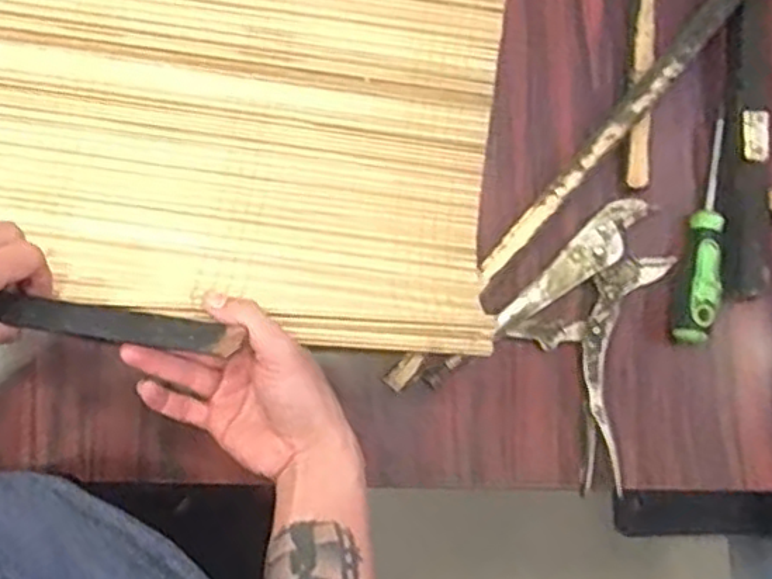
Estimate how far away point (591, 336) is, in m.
0.591
